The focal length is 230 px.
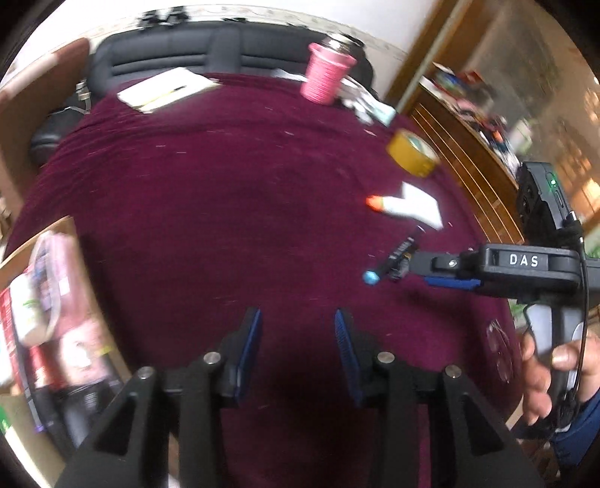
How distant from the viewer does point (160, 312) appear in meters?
0.179

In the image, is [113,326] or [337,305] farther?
[337,305]

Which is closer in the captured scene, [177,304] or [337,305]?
[177,304]

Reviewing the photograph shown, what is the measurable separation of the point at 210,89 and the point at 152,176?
12.08 inches

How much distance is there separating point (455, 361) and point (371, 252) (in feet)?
0.645

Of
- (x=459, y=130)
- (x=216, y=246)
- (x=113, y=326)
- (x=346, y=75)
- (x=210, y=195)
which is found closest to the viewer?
(x=113, y=326)

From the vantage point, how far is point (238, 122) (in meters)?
0.349

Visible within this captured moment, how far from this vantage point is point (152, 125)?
0.966 ft

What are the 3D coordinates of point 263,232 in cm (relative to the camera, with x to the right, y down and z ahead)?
(-3.9, -2.3, 25.3)

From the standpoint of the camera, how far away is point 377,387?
67mm

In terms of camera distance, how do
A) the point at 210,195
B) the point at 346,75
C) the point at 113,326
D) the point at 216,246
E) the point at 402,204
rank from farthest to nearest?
the point at 346,75 > the point at 402,204 > the point at 210,195 > the point at 216,246 > the point at 113,326

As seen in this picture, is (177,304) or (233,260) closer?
(177,304)

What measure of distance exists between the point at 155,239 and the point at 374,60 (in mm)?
1887

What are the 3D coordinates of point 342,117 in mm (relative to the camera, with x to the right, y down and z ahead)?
(99, -311, 460)

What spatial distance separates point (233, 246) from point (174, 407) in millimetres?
183

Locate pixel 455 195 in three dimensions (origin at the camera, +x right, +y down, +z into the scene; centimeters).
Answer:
(37.5, -13.8, 44.9)

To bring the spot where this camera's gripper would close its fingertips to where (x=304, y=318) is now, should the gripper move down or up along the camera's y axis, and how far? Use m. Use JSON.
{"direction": "down", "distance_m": 0.028}

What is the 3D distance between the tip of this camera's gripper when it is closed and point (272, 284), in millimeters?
99

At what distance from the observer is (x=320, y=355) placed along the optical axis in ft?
0.664

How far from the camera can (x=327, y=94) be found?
451 mm

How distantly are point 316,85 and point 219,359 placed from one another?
56.3 cm

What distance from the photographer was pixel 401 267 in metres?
0.263

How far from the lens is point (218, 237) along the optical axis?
0.766 feet

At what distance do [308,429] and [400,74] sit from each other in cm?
191.0

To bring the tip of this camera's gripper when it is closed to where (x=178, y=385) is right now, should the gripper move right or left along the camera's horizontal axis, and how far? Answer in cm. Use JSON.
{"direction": "left", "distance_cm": 4.3}

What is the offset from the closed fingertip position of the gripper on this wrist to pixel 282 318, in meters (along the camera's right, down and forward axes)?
(-0.015, 0.027, 0.081)

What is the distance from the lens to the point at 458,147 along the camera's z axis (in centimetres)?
85.4
